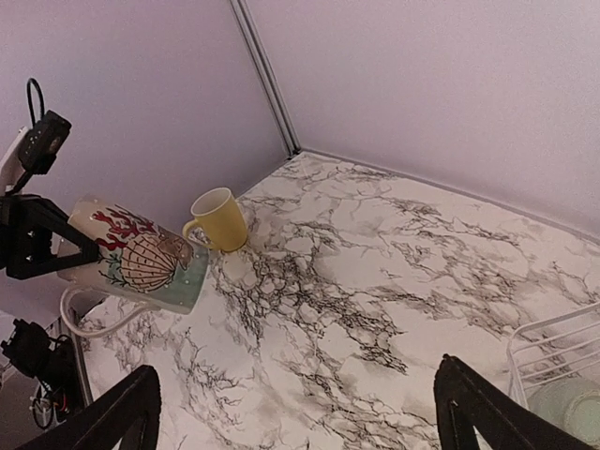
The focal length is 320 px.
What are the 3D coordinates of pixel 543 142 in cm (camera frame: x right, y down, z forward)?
(36.1, -11.5, 35.7)

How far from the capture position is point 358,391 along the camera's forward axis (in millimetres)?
330

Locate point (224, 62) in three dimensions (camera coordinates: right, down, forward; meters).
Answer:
(-0.163, -0.388, 0.705)

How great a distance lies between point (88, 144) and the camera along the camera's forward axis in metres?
0.572

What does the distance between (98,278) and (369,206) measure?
1.507ft

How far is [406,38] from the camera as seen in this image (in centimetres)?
43.7

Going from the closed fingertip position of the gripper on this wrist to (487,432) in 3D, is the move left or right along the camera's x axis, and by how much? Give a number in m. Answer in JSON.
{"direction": "right", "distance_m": 0.048}

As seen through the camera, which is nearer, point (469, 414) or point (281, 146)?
point (469, 414)

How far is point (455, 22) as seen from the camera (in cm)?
35.5

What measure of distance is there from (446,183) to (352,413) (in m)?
0.442

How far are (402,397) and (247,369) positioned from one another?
20.2 cm

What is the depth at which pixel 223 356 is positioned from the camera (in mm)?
427

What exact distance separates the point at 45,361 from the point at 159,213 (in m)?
0.424

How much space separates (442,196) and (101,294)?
759 millimetres

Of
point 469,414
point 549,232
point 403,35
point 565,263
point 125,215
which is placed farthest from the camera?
point 403,35

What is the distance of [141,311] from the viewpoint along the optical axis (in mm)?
556

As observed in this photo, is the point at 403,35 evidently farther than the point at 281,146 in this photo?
No

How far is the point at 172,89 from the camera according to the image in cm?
65.1

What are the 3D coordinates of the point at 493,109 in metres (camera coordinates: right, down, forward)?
(0.300, -0.169, 0.396)

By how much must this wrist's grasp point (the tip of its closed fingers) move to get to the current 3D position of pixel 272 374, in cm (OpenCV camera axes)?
(-2.6, 14.2, 29.0)

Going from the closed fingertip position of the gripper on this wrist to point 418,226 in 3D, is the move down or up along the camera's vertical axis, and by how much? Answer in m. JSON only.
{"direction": "up", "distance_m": 0.046}

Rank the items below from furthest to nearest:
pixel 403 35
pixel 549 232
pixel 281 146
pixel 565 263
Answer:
pixel 281 146, pixel 403 35, pixel 549 232, pixel 565 263

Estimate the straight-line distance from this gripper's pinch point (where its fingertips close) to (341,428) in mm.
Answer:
274

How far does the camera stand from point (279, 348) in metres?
0.411

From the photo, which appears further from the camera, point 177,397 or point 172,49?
point 172,49

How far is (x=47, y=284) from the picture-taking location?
23.69 inches

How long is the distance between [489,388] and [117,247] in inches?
11.06
